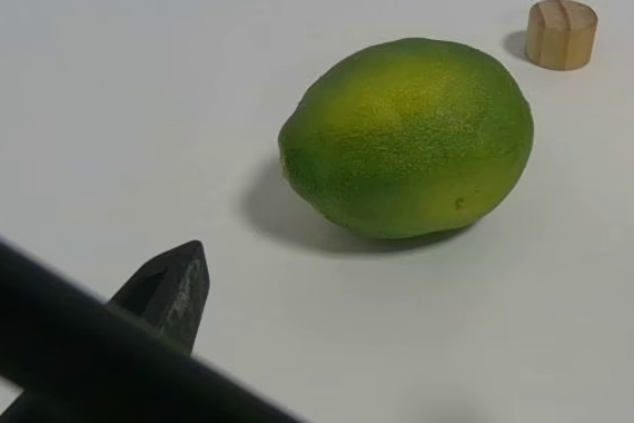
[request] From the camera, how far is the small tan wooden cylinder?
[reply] The small tan wooden cylinder appears at a camera distance of 12.9 inches.
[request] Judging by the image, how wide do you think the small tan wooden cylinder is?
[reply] A grasp on the small tan wooden cylinder requires a jaw opening of about 1.2 inches.
